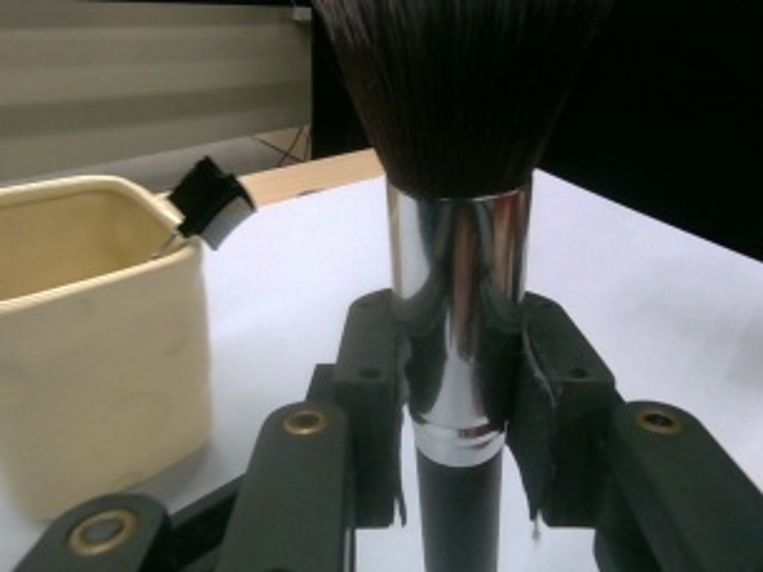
open gripper how much for the chrome ferrule located at (460, 237) (cm)? Answer: Approx. 1.9 cm.
Report the depth value at the makeup brush located at (460, 68). In cm, please. Answer: Approx. 5.7 cm.
Where along the depth axis is the chrome ferrule located at (460, 237), counting from the camera (cm)? Answer: Approx. 7.3 cm.
